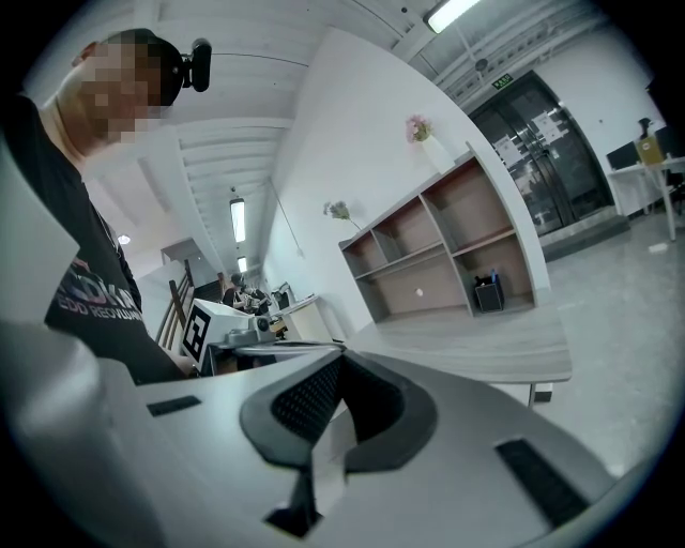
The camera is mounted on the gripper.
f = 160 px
Estimate the distance between the camera and the desk seen at <482, 345>. In meters, please. Number only. 0.36
So how far away from us is the spot at <283, 191> in this picture? In meters, please. Number only. 1.78
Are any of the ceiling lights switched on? Yes, they are lit.
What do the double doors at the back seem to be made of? Glass with dark frames.
How far is it from the desk seen at <482, 345> over to the spot at <321, 137>? In meters, please. Number only. 1.47
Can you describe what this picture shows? A fisheye view past a dark gripper shows a person in a black T-shirt beside a desk with shelves in a white-walled workspace, with flowers on top of the shelves and double doors in the background.
